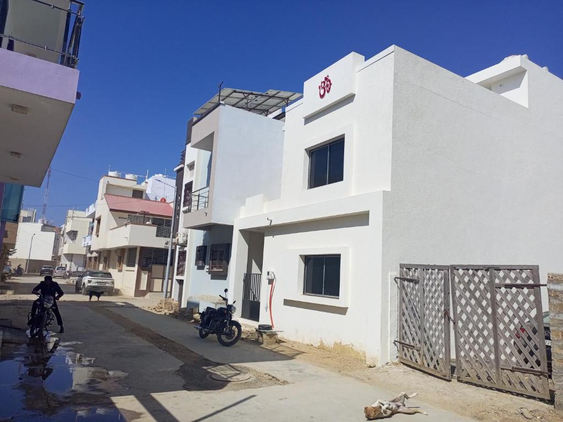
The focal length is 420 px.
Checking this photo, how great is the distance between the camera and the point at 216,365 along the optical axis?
26.2ft

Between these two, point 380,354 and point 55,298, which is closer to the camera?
point 380,354

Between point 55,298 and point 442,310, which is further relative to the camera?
point 55,298

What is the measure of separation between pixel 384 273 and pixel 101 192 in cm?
3581

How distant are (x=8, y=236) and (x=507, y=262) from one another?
86.6 ft

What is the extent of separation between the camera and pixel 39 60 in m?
5.27

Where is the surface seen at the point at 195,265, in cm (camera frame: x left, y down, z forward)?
(396, 249, 1928)

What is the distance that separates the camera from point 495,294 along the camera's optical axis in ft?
22.3

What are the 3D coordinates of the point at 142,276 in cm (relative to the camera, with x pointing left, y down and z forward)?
(955, 452, 2880)

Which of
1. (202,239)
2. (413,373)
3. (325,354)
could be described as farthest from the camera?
(202,239)

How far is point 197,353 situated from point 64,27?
6749 millimetres

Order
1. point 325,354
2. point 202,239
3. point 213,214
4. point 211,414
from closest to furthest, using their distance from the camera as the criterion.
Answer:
point 211,414, point 325,354, point 213,214, point 202,239

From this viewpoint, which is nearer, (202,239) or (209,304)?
(209,304)

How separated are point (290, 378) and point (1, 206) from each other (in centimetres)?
1592

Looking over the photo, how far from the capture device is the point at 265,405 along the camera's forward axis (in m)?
5.59

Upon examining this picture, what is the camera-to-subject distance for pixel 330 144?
11289mm

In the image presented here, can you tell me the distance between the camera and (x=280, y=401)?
5.82 m

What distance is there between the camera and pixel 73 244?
56.5 metres

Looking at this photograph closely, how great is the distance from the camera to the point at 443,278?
7.48 meters

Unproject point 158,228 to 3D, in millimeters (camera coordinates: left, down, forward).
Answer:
(8524, 1240, 29047)

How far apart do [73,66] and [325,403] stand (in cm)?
585

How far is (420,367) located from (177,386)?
433 centimetres

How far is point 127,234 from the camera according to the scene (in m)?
28.2
